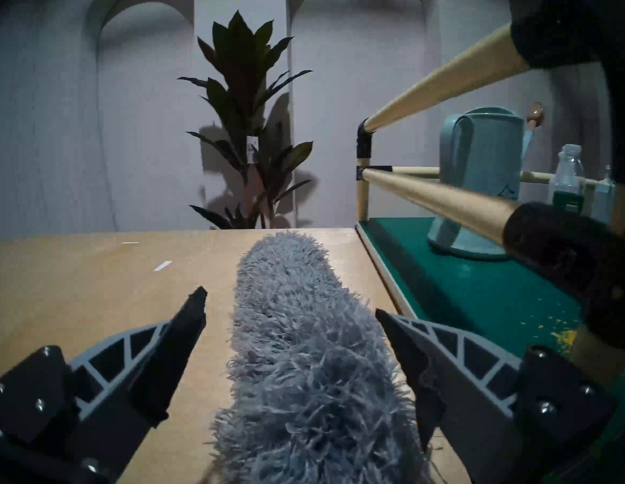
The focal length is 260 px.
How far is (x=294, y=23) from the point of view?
133.0 cm

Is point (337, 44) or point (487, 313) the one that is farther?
point (337, 44)

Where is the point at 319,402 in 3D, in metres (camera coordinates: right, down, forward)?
(0.004, 0.073, 0.112)

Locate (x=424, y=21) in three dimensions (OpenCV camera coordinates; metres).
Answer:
(0.667, -1.289, 1.310)

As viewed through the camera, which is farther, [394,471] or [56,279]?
[56,279]

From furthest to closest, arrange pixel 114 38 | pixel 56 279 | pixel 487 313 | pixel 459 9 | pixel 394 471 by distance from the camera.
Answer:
pixel 114 38 → pixel 459 9 → pixel 56 279 → pixel 487 313 → pixel 394 471

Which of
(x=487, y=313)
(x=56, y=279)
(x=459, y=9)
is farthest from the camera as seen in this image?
(x=459, y=9)

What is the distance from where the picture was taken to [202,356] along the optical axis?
223 millimetres

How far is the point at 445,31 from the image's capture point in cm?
118.1

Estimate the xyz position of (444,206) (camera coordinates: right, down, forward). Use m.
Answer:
(0.099, -0.027, 0.191)

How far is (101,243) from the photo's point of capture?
564 millimetres

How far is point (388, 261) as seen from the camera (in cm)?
37.4

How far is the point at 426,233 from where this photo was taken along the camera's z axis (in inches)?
19.90

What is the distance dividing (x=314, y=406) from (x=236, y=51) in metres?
1.215

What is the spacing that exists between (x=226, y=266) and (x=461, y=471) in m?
0.397

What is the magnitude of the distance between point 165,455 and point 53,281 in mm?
428

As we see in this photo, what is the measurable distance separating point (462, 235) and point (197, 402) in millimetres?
387

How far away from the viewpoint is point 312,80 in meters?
1.430

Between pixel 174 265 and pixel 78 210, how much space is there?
1625mm

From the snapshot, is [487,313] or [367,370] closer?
[367,370]

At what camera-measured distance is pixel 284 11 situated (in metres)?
1.145

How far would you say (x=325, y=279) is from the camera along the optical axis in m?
0.249

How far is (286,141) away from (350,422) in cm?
138.3
